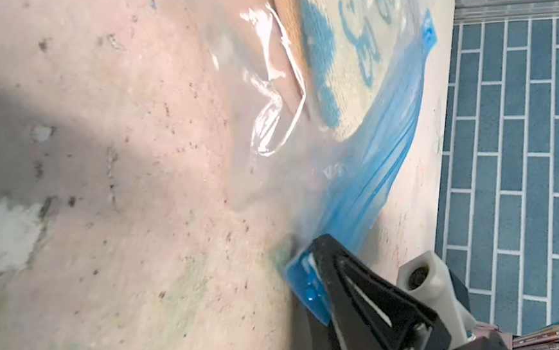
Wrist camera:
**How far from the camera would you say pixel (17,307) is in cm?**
11.4cm.

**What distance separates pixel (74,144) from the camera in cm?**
12.3cm.

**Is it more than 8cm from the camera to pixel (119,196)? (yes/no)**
Yes.

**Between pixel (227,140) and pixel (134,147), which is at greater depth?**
Pixel (227,140).

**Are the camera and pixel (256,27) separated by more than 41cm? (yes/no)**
No.

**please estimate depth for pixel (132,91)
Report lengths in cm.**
13.7cm.

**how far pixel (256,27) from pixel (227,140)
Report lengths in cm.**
4.7cm.

